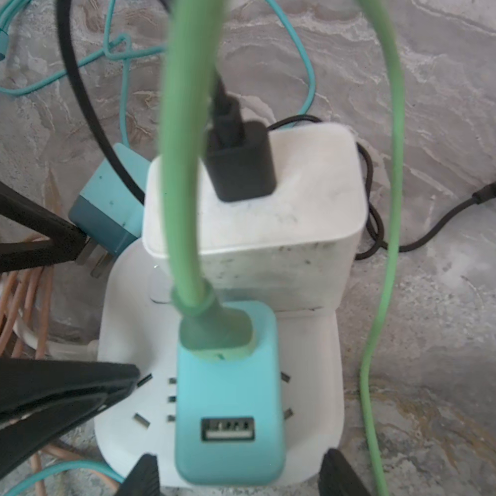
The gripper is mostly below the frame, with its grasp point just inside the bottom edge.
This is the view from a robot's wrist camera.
tool tip to the teal adapter located at (230, 416), in tool frame
Report lengths in inches. Answer in a sentence.
=> From the current fingertip position, the teal adapter located at (230, 416) is reached by moving 0.0 inches to the right, 1.1 inches up and 0.3 inches back.
